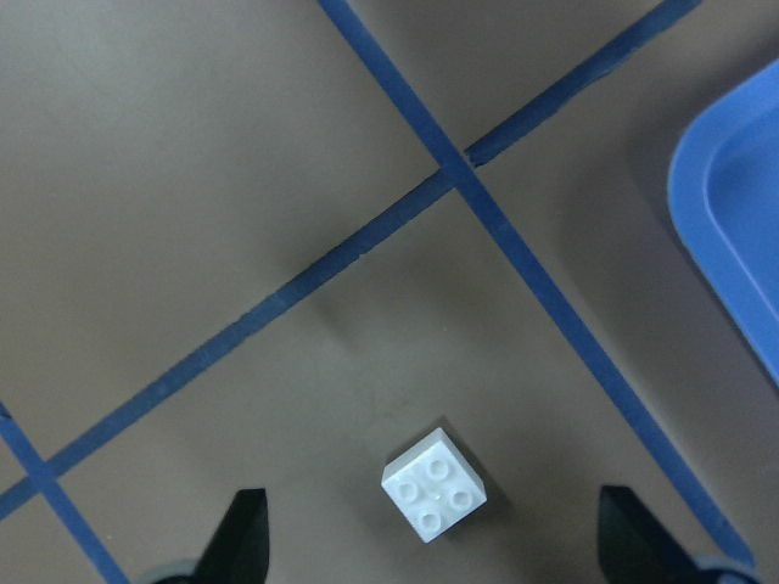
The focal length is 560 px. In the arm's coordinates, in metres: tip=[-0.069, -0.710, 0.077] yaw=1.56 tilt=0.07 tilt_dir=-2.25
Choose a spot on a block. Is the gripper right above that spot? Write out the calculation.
Block: pixel (435, 483)
Going straight down, the gripper lands at: (432, 416)
Offset right in the image ≈ 0.000 m
Offset up in the image ≈ -0.025 m
Image right, in the arm's axes = (cos(yaw), sin(yaw)) = (cos(1.56), sin(1.56)) = (0.011, 1.000)
Image up, in the arm's axes = (-sin(yaw), cos(yaw)) = (-1.000, 0.011)
Move = offset right × image right + offset up × image up = 0.000 × (0.011, 1.000) + (-0.025) × (-1.000, 0.011) = (0.025, 0.000) m
Goal = tip + move = (-0.069, -0.710) + (0.025, 0.000) = (-0.044, -0.710) m
Distance to move = √(0.025² + 0.000²) = 0.025 m
Lined up (within 0.02 m)? 0.025 ≥ 0.02, so no
